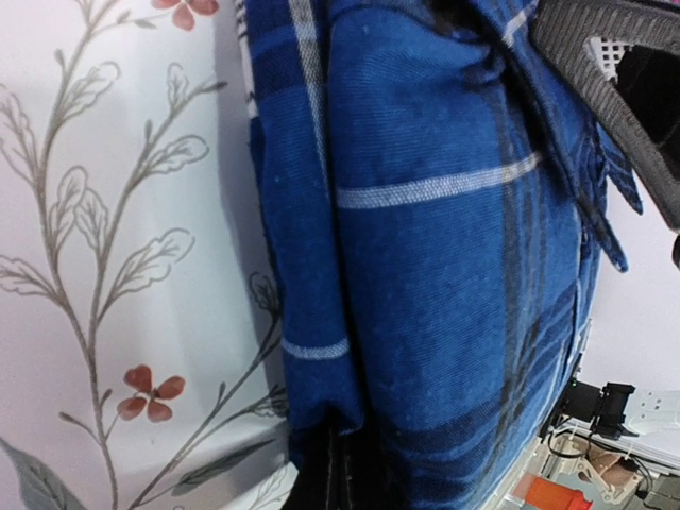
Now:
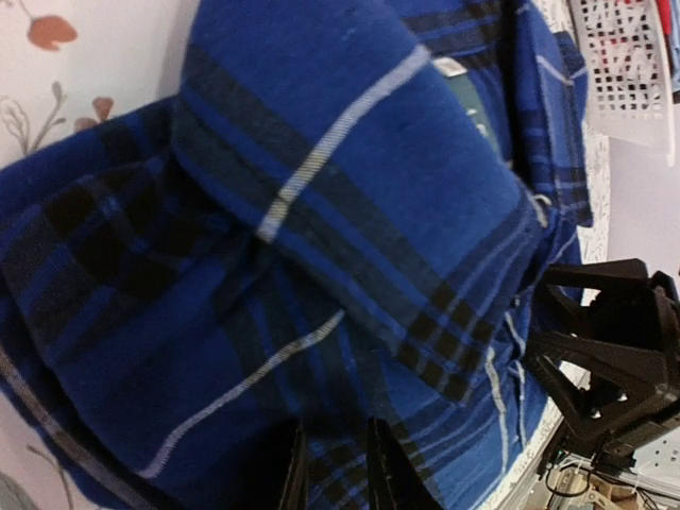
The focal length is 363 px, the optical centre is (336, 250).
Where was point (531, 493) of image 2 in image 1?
[534, 456]
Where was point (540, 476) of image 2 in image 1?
[542, 439]
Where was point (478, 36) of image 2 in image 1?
out of view
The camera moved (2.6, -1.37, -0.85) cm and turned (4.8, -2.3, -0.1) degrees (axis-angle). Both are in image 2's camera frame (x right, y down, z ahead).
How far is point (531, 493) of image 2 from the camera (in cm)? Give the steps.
In image 1: (534, 456)
Lens distortion: too large to triangulate
Depth by eye ≈ 42.7 cm
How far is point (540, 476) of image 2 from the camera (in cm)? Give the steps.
In image 1: (542, 439)
Lens distortion: too large to triangulate
Depth by eye ≈ 41.1 cm
